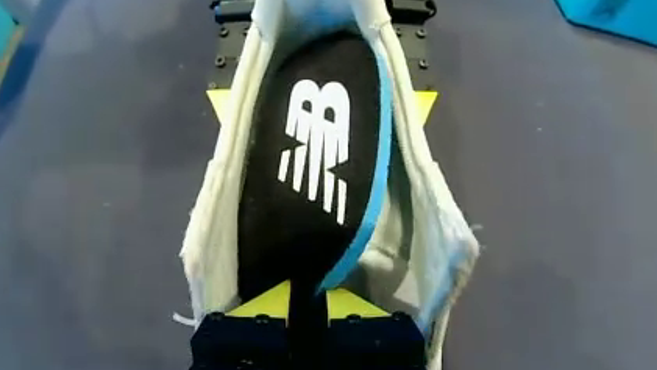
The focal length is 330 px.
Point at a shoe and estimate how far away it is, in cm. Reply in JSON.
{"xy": [326, 195], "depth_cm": 11.4}
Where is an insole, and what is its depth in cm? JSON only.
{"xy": [320, 136], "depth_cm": 11.9}
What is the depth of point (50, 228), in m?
0.196
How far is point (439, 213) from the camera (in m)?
0.093
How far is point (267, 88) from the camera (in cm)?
12.8
